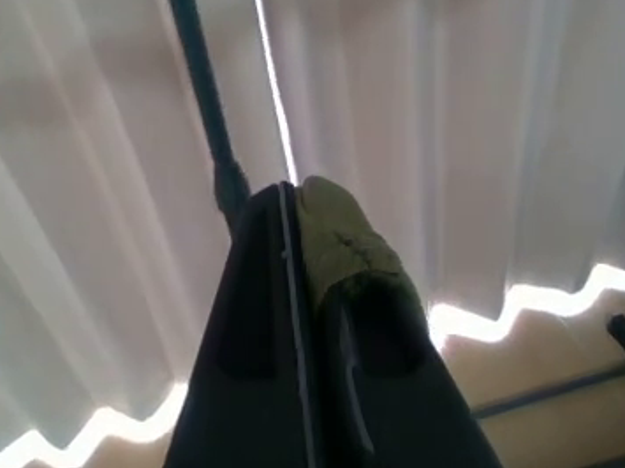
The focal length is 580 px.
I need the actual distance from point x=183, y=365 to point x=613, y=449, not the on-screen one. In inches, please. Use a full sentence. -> A straight line from point x=183, y=365 to point x=613, y=449 would be 32.5 inches long.
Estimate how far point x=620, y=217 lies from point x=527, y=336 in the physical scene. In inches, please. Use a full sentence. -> Measured point to point, point x=527, y=336 and point x=620, y=217 are 12.1 inches apart.
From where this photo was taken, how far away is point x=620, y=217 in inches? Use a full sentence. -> The scene depth at point x=620, y=217 is 47.2 inches.
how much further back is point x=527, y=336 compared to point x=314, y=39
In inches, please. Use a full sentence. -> With point x=314, y=39 set to zero depth, point x=527, y=336 sits at 20.4 inches.
